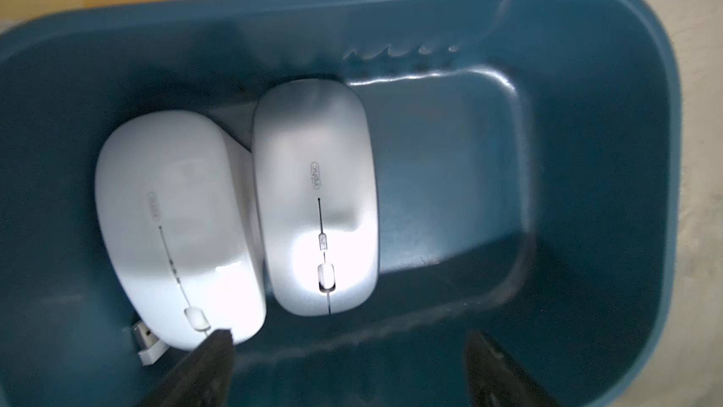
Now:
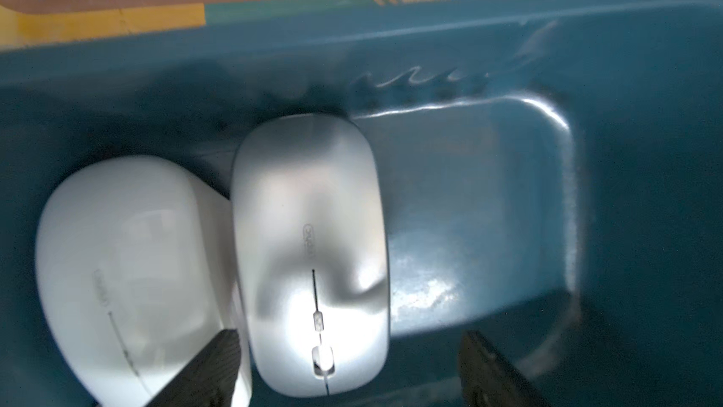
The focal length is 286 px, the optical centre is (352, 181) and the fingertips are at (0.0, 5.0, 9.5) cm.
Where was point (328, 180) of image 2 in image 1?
[330, 129]
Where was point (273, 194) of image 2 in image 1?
[286, 140]
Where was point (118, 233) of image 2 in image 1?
[165, 167]
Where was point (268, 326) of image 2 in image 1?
[281, 250]
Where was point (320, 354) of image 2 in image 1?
[324, 271]
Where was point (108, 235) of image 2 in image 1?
[157, 169]
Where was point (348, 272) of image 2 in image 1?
[347, 204]
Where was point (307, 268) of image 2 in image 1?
[314, 197]
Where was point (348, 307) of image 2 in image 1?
[347, 231]
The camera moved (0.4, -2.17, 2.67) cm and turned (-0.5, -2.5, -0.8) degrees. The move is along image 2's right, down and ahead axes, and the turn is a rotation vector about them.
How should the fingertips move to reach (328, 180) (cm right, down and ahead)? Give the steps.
In image 1: (330, 129)
Lens distortion: small, but non-square pixels can throw off triangulation
Depth ≈ 9.8 cm
Right of the camera = (x - centre x) × depth / focal length = (328 - 352) × 9.8 / 286 = -0.8 cm
Down from the camera = (y - centre y) × depth / focal length = (180 - 181) × 9.8 / 286 = 0.0 cm
Offset = (right, down, depth) - fingertips = (-0.8, 0.0, 9.8) - (0.0, 5.0, 9.5) = (-0.8, -5.0, 0.3) cm
Between the fingers? no
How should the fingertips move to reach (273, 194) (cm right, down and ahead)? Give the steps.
In image 1: (286, 140)
Lens distortion: small
Corrected for the turn = (286, 140) rotated by (0.5, 2.5, 0.8) degrees = (300, 137)
Shift in y = 137 - 194 = -57 px
Pixels from centre = 137 - 181 = -44 px
Depth = (focal length × move down - pixels from centre × move ahead) / shift = (286 × (-2.17) - (-44) × 2.67) / (-57) = (-620.62 - (-117.48)) / (-57) = -503.14 / (-57) = 8.8 cm
Right of the camera = (x - centre x) × depth / focal length = (273 - 352) × 8.8 / 286 = -2.4 cm
Down from the camera = (y - centre y) × depth / focal length = (194 - 181) × 8.8 / 286 = 0.4 cm
Offset = (right, down, depth) - fingertips = (-2.4, 0.4, 8.8) - (0.0, 5.0, 9.5) = (-2.4, -4.6, -0.7) cm
Between the fingers? no
